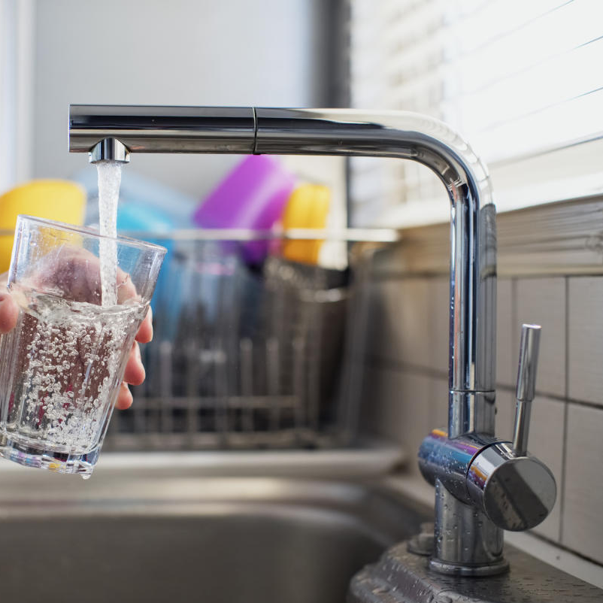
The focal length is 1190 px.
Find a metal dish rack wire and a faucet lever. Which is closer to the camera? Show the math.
Metal dish rack wire: at (248, 347), depth ≈ 101.1 cm
Faucet lever: at (525, 386), depth ≈ 66.6 cm
Comparison: 66.6 < 101.1
Closer to the camera: faucet lever
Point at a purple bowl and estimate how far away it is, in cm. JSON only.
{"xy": [248, 201], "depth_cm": 104.8}
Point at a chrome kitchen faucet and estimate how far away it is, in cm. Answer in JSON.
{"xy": [469, 437], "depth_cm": 67.0}
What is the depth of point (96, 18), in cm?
126.9
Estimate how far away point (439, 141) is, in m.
0.676
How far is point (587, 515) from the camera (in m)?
0.748
